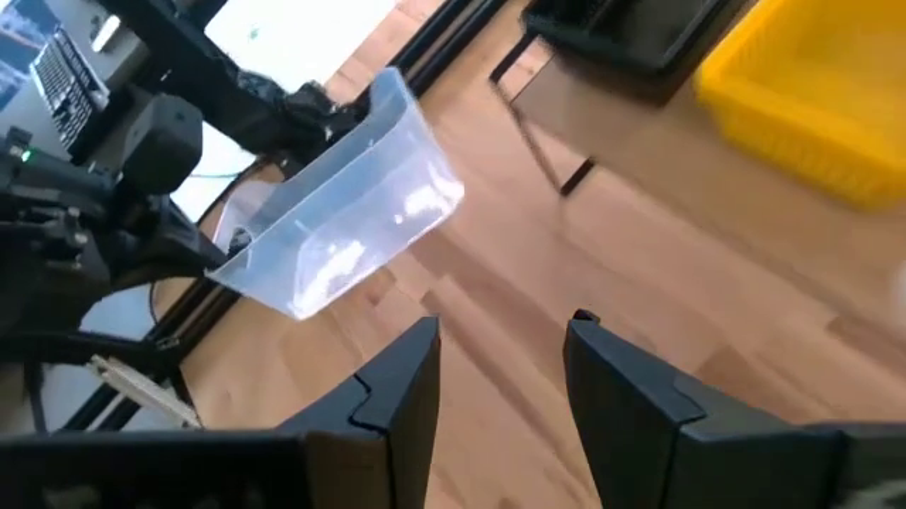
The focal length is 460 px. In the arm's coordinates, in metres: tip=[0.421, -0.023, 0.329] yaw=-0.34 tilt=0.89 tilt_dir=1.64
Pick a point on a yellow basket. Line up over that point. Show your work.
Yellow basket: at (800, 79)
Going straight down, the gripper lands at: (651, 429)
Gap right in the picture ≈ 0.132 m
Gap up in the picture ≈ 0.186 m
Picture right, in the arm's axes = (cos(yaw), sin(yaw)) = (cos(-0.34), sin(-0.34)) = (0.943, -0.333)
Picture up, in the arm's axes = (-sin(yaw), cos(yaw)) = (0.333, 0.943)
Move = gap right × picture right + gap up × picture up = 0.132 × (0.943, -0.333) + 0.186 × (0.333, 0.943) = (0.186, 0.131) m
Target = tip + move = (0.421, -0.023) + (0.186, 0.131) = (0.607, 0.108) m
Distance to move = √(0.186² + 0.131²) = 0.228 m
Lined up to begin with (within 0.02 m)? 0.228 ≥ 0.02, so no
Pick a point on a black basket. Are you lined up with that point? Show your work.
Black basket: at (640, 41)
Going straight down, the gripper lands at: (651, 429)
Gap right in the picture ≈ 0.048 m (measured parallel to the ground, though from here the point appears left of the landing spot)
Gap up in the picture ≈ 0.210 m
Picture right, in the arm's axes = (cos(yaw), sin(yaw)) = (cos(-0.34), sin(-0.34)) = (0.943, -0.333)
Picture up, in the arm's axes = (-sin(yaw), cos(yaw)) = (0.333, 0.943)
Move = gap right × picture right + gap up × picture up = 0.048 × (0.943, -0.333) + 0.210 × (0.333, 0.943) = (0.115, 0.182) m
Target = tip + move = (0.421, -0.023) + (0.115, 0.182) = (0.536, 0.159) m
Distance to move = √(0.115² + 0.182²) = 0.215 m
Lined up (within 0.02 m)? 0.215 ≥ 0.02, so no
